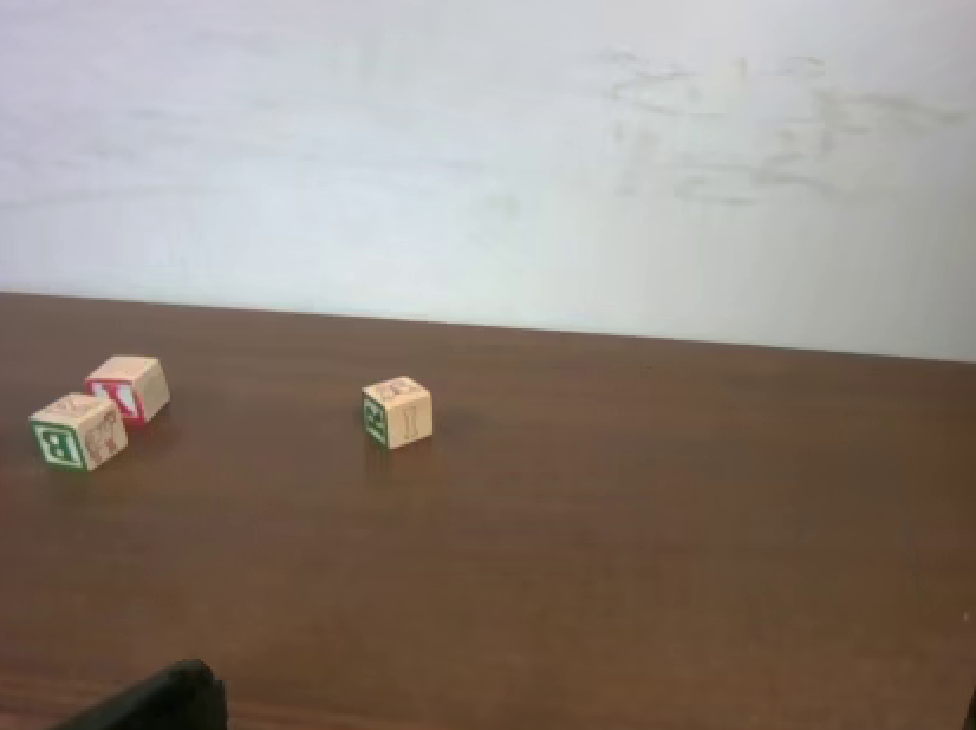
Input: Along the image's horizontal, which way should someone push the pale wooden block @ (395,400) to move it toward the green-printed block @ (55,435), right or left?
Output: Left
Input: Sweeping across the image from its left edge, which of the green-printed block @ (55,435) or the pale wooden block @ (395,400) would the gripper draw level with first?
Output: The green-printed block
